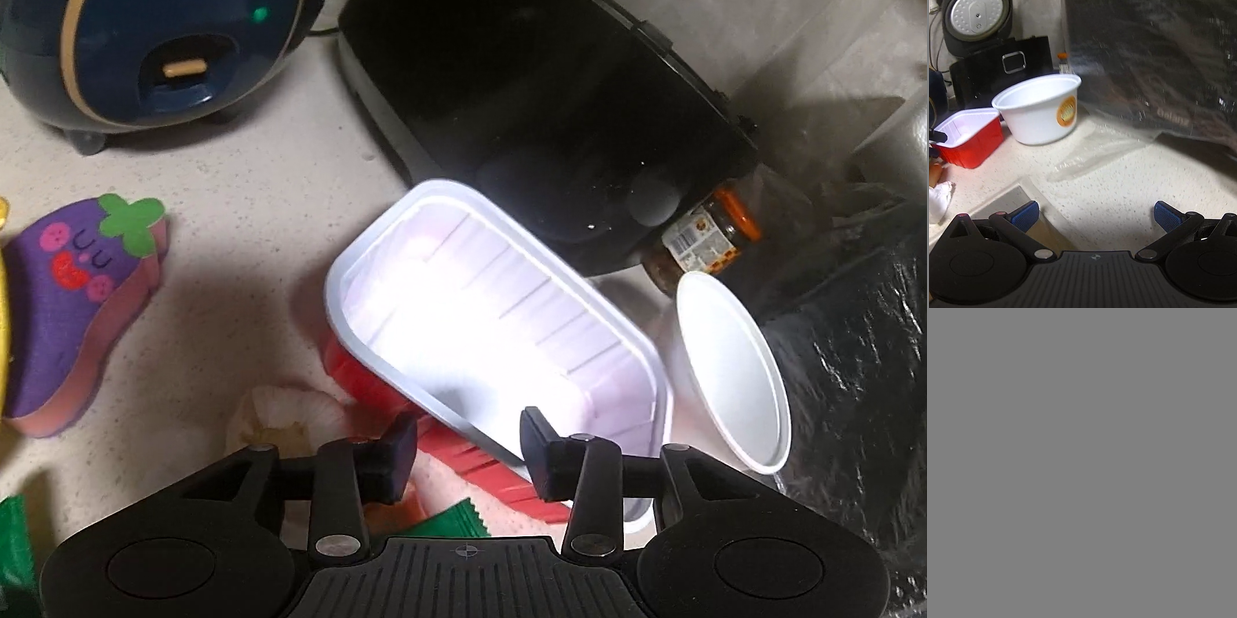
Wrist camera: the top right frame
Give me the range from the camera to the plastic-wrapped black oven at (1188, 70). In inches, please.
Maybe 5.6 in.
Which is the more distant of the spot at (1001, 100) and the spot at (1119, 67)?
The spot at (1001, 100) is further away.
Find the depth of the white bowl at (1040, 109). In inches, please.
Approximately 8.4 in.
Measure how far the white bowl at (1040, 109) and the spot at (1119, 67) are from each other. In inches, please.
Close to 4.6 in.
